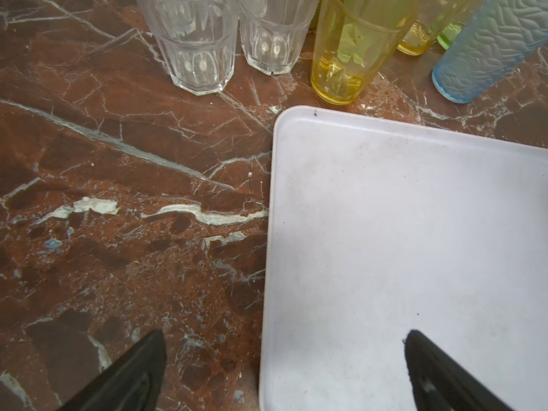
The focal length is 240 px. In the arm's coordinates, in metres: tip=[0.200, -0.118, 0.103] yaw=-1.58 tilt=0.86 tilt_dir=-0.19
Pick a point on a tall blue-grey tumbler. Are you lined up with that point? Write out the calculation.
Tall blue-grey tumbler: pixel (510, 27)
Spot straight below the gripper: (259, 330)
Offset right in the picture ≈ 0.230 m
Offset up in the picture ≈ 0.255 m
Picture right, in the arm's axes = (cos(yaw), sin(yaw)) = (cos(-1.58), sin(-1.58)) = (-0.009, -1.000)
Picture up, in the arm's axes = (-sin(yaw), cos(yaw)) = (1.000, -0.009)
Move = offset right * picture right + offset up * picture up = 0.230 * (-0.009, -1.000) + 0.255 * (1.000, -0.009) = (0.253, -0.232) m
New position = tip + move = (0.200, -0.118) + (0.253, -0.232) = (0.453, -0.350) m
Length of the move = sqrt(0.253^2 + (-0.232)^2) = 0.343 m
Lined up (within 0.02 m)? 0.343 >= 0.02, so no
